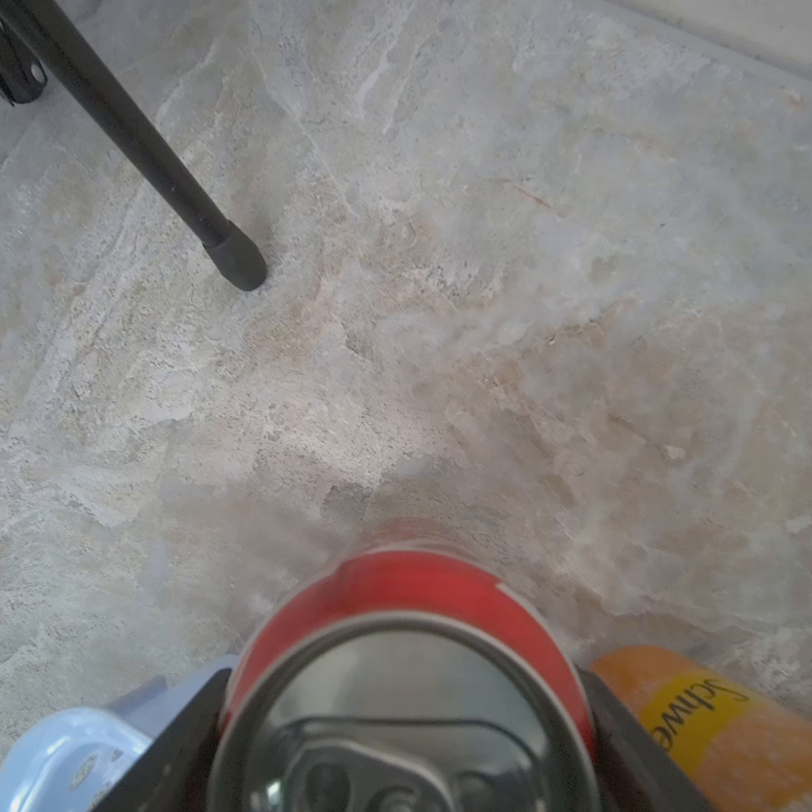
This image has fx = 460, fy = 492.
* **lateral correction for the orange can seen at [760, 759]:** Right.
* **wrist-cam vertical offset from the tool axis to the orange can seen at [760, 759]:** Down 19mm.
